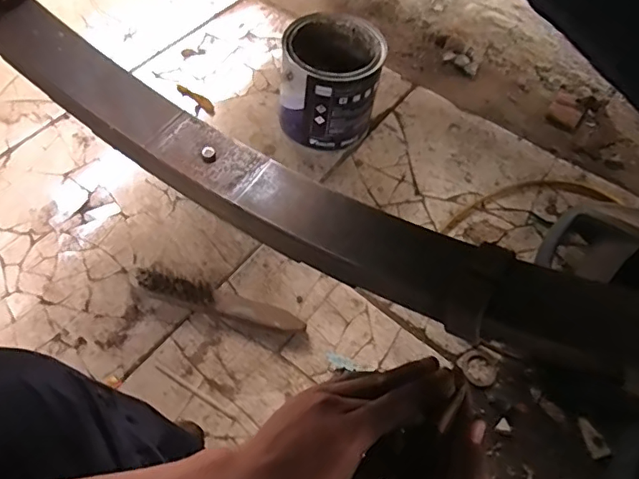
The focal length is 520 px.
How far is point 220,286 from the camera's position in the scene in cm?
68.6

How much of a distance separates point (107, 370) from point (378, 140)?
0.51m

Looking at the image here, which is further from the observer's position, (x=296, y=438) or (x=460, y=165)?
(x=460, y=165)

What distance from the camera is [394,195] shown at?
770 mm

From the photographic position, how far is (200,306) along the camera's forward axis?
64.8 cm

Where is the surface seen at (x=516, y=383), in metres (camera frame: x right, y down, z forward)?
(0.242, 0.175, 0.668)

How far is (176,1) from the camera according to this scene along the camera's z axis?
92.3cm

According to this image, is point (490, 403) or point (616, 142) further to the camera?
point (616, 142)

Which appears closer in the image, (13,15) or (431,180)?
(13,15)

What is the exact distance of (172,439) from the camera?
458 mm

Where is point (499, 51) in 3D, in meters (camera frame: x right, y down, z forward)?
(0.325, -0.340, 0.925)

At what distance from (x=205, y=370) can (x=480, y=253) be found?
1.201 ft

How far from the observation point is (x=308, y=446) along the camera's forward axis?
360 mm

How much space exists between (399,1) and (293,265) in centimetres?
59.0

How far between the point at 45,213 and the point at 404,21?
70.4cm

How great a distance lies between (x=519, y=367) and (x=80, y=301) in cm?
55.3

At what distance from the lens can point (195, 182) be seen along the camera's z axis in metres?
0.47

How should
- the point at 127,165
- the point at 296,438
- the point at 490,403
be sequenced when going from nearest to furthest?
the point at 296,438
the point at 490,403
the point at 127,165

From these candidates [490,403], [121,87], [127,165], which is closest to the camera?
[121,87]

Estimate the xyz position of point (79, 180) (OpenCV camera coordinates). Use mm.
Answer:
(-346, -86, 734)

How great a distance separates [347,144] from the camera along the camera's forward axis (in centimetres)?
80.5

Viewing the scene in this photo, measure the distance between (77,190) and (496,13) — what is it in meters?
0.81

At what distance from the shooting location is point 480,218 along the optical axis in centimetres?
76.1
